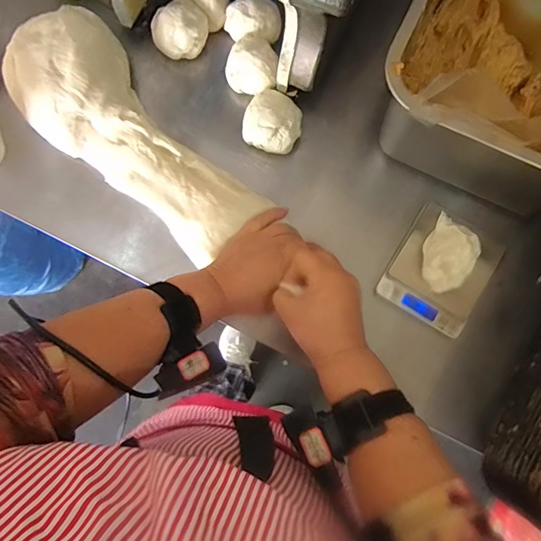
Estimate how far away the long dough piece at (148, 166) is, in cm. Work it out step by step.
Edges: (20, 24), (225, 244)
Real span ≈ 34.8 cm
Span in pixels = √((225 - 20)² + (244 - 24)²) = 301 px
Focal length ≈ 430 px
Distance from the camera = focal length · real span / span in pixels = 430 · 34.8 / 301 = 49.7 cm
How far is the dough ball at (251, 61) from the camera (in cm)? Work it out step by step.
Edges: (251, 34), (251, 95)
Real span ≈ 7.3 cm
Span in pixels = 95 - 34 = 61 px
Distance from the camera = focal length · real span / span in pixels = 430 · 7.3 / 61 = 51.5 cm
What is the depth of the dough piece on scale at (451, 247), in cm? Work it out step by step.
Edges: (467, 227), (431, 290)
Real span ≈ 7.8 cm
Span in pixels = √((467 - 431)² + (290 - 227)²) = 73 px
Distance from the camera = focal length · real span / span in pixels = 430 · 7.8 / 73 = 45.9 cm
